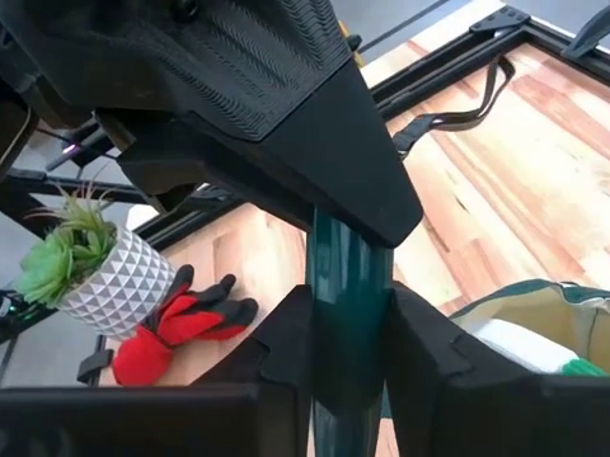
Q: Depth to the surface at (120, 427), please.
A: The camera depth at the surface at (120, 427) is 3.4 cm.
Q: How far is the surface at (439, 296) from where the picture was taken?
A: The camera is separated from the surface at (439, 296) by 39.5 cm.
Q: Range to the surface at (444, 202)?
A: The surface at (444, 202) appears at a camera distance of 46.4 cm.
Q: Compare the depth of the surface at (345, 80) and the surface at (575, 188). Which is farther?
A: Of the pair the surface at (345, 80) and the surface at (575, 188), the one farther out is the surface at (575, 188).
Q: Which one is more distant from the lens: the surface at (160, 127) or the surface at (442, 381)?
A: Given the surface at (160, 127) and the surface at (442, 381), the farther one from the lens is the surface at (160, 127).
